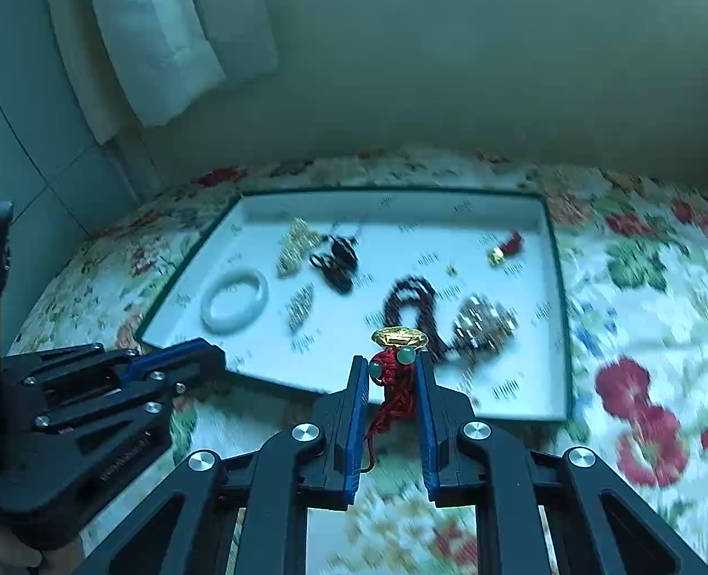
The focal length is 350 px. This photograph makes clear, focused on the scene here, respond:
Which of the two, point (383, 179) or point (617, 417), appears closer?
point (617, 417)

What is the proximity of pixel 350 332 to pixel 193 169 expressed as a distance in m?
0.628

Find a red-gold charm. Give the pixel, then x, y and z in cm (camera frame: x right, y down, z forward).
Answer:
(503, 250), at (12.6, -3.2, 27.1)

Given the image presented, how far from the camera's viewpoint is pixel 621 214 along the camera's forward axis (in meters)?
0.305

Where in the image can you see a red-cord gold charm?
(400, 355)

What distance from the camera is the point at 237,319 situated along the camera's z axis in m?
0.279

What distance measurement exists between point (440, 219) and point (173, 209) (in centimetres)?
45.6

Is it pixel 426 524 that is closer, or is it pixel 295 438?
pixel 295 438

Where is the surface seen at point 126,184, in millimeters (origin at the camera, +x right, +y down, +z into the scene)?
(-584, -251, 700)

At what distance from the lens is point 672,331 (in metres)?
0.181

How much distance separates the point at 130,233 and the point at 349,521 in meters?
0.547

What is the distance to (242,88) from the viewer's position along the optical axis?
19.95 inches

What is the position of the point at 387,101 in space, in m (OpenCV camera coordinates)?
(0.045, -0.287, 0.474)

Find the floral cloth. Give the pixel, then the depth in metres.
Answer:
(668,410), 0.146 metres

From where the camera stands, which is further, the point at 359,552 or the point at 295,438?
the point at 359,552

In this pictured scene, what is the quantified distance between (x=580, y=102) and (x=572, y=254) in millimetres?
303

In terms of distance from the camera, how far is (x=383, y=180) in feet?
1.312

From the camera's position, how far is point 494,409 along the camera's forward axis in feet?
0.621

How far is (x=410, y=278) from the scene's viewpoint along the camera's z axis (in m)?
0.259

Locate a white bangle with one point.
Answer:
(235,300)

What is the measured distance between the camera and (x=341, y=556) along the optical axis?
0.149 m
